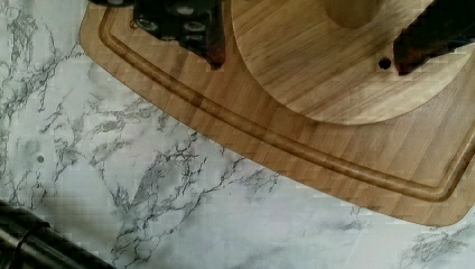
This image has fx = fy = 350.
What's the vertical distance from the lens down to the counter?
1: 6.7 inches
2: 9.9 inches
2
